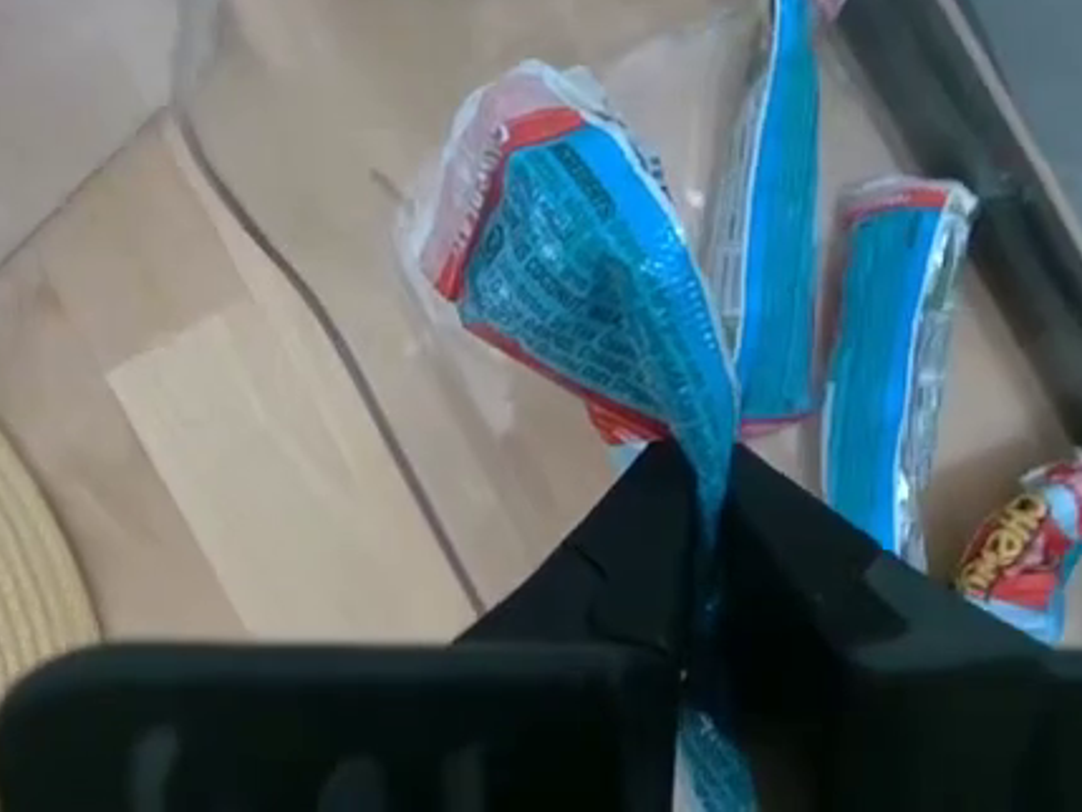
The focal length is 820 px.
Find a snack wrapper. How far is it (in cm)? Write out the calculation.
Location: (1032, 543)
Edges: (992, 516), (1079, 556)
Span in the image = sqrt((1079 - 992)**2 + (556 - 516)**2) = 96 px
Real span ~ 2.5 cm
Distance = focal length * real span / span in the image = 820 * 2.5 / 96 = 21.4 cm
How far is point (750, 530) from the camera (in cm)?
8.1
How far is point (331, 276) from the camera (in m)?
0.236
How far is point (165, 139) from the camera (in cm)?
23.5
